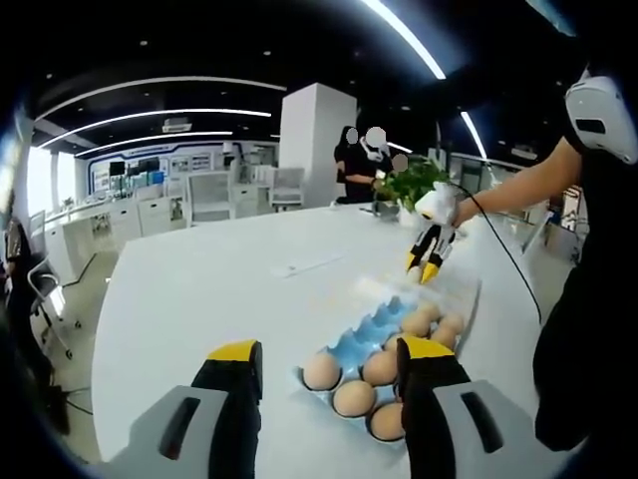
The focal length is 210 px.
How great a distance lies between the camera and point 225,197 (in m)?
1.845

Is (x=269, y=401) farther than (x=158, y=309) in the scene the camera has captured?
No

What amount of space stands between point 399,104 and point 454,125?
1.528 metres

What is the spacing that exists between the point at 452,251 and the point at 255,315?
0.691 meters

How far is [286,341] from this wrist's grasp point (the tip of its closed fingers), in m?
0.199

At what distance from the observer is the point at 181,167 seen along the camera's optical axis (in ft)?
18.782

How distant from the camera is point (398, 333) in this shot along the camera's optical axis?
0.853ft

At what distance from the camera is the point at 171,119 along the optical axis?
406.3 cm

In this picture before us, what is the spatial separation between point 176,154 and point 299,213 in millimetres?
7079

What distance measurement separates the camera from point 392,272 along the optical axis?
17.77 inches

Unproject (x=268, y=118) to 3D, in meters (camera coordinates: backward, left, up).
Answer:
(-4.922, 1.569, 3.401)

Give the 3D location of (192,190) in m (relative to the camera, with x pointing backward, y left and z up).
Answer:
(-1.606, 1.211, 0.477)

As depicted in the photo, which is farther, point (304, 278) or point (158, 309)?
point (304, 278)

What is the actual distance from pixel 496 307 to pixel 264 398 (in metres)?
0.498

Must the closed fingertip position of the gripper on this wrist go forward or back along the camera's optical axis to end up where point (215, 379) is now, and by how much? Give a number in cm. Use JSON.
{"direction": "back", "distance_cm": 6.1}

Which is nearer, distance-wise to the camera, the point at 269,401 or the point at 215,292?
the point at 269,401

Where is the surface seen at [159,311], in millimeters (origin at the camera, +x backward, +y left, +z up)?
(-295, 321, -133)

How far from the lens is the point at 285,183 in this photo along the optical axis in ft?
9.767

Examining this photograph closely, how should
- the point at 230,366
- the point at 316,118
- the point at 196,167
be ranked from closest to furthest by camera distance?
1. the point at 230,366
2. the point at 316,118
3. the point at 196,167

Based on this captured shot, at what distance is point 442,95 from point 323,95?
225.1cm

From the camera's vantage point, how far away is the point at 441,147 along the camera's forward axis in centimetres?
191.2

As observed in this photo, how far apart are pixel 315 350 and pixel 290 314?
93 millimetres

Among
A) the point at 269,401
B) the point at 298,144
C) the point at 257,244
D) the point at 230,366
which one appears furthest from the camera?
the point at 298,144

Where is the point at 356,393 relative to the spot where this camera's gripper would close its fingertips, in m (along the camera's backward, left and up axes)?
(-0.042, -0.032, -0.097)

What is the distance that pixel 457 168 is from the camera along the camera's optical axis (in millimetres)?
5649

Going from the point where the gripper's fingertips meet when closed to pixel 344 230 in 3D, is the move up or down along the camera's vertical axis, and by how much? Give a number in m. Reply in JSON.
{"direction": "up", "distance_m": 0.102}

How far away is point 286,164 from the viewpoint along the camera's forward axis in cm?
373.0
